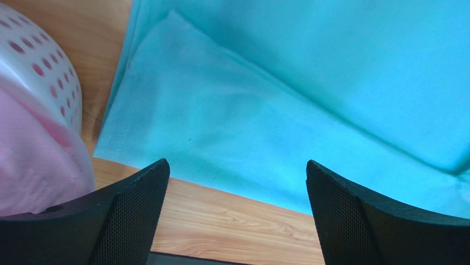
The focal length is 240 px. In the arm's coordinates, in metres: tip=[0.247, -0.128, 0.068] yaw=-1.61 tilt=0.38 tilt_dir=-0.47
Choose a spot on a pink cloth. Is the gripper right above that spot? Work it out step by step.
Pink cloth: at (46, 169)
Going straight down, the gripper lands at: (225, 118)
Gap right in the image ≈ -0.079 m
Gap up in the image ≈ 0.034 m (measured parallel to the ground, though from here the point appears below the landing spot)
Image right, in the arm's axes = (cos(yaw), sin(yaw)) = (cos(-1.61), sin(-1.61)) = (-0.039, -0.999)
Image up, in the arm's axes = (-sin(yaw), cos(yaw)) = (0.999, -0.039)
Move = gap right · image right + gap up · image up = -0.079 · (-0.039, -0.999) + 0.034 · (0.999, -0.039) = (0.037, 0.078) m
New position = tip + move = (0.247, -0.128) + (0.037, 0.078) = (0.284, -0.050) m
Distance to move = √(0.037² + 0.078²) = 0.086 m
Lined up (within 0.02 m)? 0.086 ≥ 0.02, so no
